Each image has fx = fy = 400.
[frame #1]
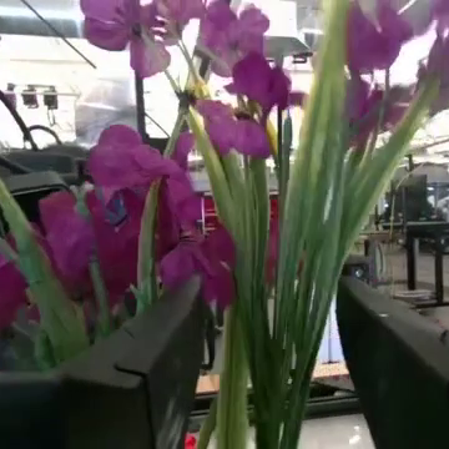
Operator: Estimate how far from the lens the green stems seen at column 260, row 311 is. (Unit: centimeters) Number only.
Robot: 11.3
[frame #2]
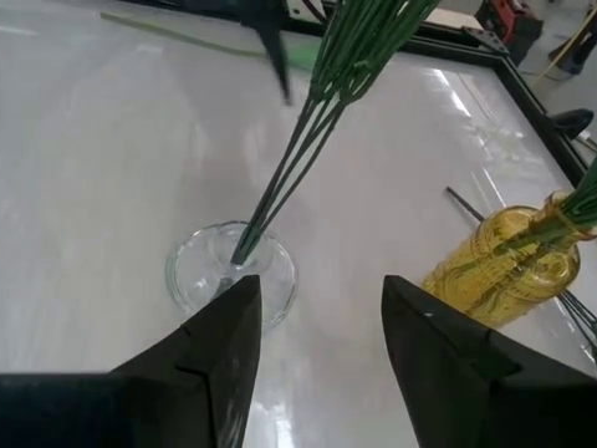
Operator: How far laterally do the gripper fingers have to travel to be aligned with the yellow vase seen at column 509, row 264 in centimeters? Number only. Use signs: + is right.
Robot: 13.3
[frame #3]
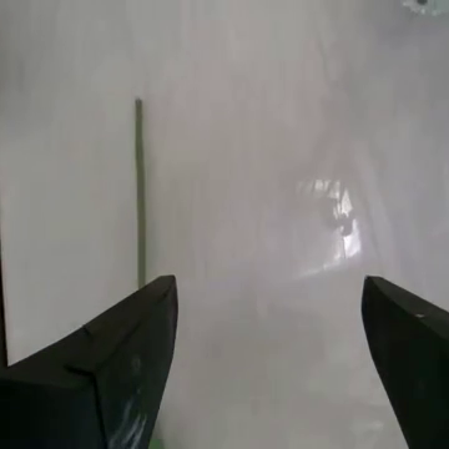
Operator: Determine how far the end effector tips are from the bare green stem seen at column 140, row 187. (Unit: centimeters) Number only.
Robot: 16.1
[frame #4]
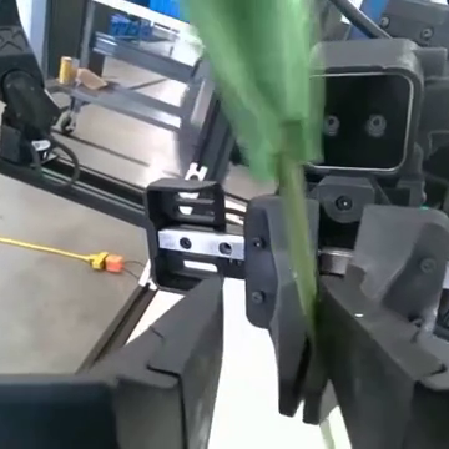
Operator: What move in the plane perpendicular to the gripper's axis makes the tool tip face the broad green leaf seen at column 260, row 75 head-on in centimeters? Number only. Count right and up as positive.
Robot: (-0.6, 5.6)
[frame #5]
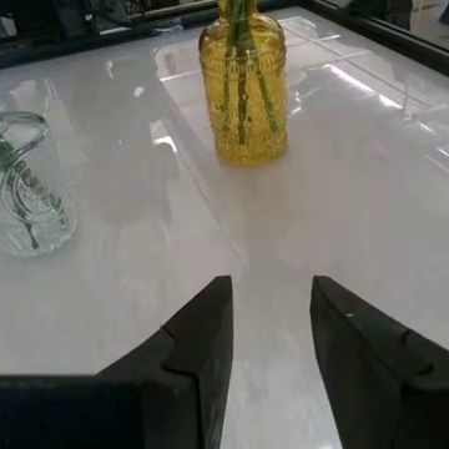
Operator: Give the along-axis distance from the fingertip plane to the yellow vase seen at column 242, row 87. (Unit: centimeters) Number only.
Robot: 21.4
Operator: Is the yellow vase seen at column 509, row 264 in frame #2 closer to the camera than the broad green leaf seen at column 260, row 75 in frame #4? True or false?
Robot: false
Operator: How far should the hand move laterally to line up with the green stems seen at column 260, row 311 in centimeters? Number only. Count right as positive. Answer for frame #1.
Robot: -0.3
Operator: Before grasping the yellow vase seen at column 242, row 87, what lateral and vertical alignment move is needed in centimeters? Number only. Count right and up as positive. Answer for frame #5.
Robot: (-0.5, 4.8)
